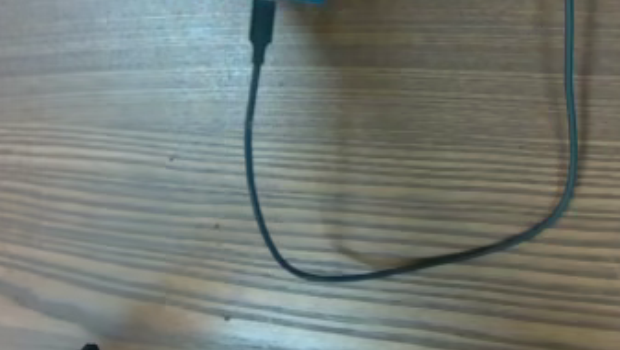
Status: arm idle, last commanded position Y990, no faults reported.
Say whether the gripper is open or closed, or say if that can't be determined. Can't tell from this view
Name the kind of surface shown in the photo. Wood-grain surface
What's the camera's distance to the spot at pixel (107, 244), in m? 0.44
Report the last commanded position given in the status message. Y990
Straight-line distance, the spot @ (571, 111) to the spot at pixel (470, 157), in m? 0.06
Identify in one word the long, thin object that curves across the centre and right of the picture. Cable
